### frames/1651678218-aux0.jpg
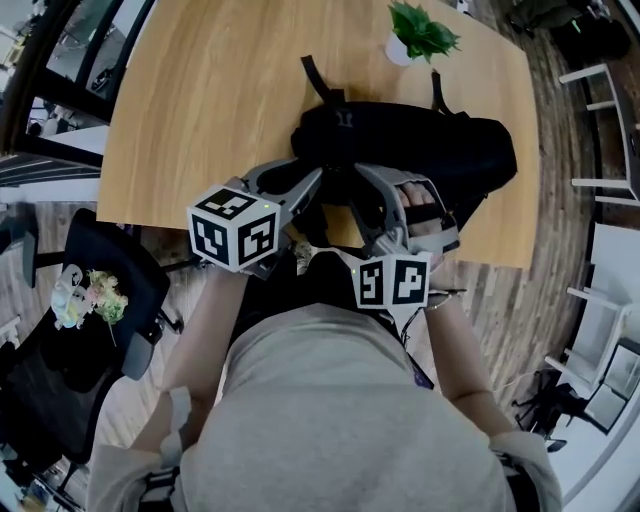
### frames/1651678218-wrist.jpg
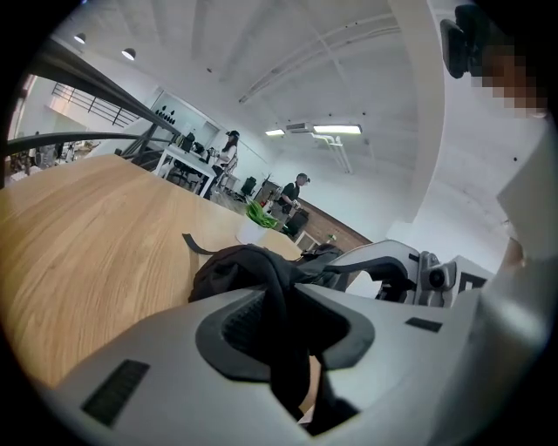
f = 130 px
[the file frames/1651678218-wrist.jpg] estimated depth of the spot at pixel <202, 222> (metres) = 0.41
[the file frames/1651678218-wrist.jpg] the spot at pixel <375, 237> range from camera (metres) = 2.52
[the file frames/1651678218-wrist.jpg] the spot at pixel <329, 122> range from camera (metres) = 2.75
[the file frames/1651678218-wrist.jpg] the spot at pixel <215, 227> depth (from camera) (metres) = 0.44
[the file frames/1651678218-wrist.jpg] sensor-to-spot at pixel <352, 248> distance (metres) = 2.80
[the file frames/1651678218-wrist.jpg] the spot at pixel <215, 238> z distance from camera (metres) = 0.38
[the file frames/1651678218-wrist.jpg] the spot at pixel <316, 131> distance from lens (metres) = 2.64
